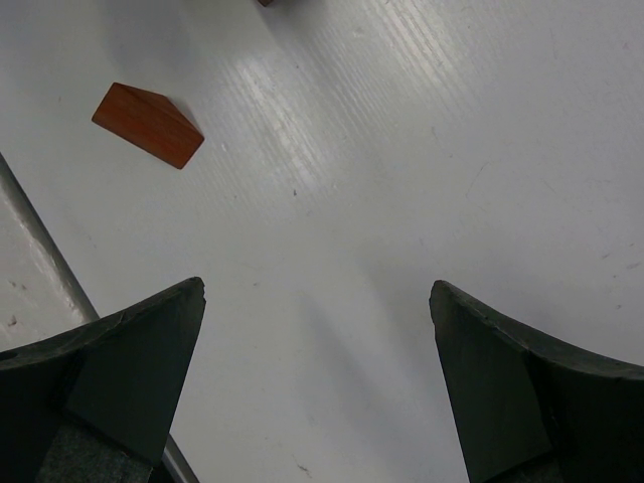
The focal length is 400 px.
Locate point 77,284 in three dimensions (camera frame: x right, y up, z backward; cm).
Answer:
(-20.0, -3.5, -31.1)

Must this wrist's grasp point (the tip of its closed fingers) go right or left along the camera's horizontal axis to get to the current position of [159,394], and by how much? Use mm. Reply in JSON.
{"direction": "left", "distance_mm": 43}

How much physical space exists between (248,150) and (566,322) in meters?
0.210

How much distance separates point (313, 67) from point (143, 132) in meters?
0.112

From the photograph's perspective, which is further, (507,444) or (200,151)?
(200,151)

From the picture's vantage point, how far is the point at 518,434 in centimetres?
7.9

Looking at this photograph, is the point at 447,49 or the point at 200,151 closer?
the point at 447,49

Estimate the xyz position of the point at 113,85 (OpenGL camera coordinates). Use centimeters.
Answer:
(-12.4, 8.8, -22.3)

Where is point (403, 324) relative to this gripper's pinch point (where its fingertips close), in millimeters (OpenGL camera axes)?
(49, -33, -90)

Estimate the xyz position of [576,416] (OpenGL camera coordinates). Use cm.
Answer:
(3.8, -2.7, -6.0)

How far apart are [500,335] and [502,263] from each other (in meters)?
0.140

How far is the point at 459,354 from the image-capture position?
11.5 centimetres

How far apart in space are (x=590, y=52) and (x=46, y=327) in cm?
41.5

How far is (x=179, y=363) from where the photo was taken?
0.416 feet

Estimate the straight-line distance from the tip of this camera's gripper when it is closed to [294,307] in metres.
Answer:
0.113

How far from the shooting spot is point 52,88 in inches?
11.26

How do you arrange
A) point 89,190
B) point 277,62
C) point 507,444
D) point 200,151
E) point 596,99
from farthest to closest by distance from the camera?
point 89,190 → point 200,151 → point 277,62 → point 596,99 → point 507,444

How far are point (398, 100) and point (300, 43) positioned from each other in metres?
0.068

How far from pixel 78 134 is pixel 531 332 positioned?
0.317 meters

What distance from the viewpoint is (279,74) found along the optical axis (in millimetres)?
237

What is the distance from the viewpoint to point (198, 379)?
289 mm

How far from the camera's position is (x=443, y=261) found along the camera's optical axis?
0.227 m

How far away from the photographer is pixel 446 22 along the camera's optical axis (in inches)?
8.15

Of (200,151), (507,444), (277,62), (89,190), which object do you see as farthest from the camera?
(89,190)

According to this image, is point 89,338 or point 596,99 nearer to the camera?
point 89,338

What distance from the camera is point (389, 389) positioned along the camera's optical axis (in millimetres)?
248

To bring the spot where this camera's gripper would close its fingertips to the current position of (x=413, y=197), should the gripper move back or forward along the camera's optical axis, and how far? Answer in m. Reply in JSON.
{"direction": "forward", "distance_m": 0.077}
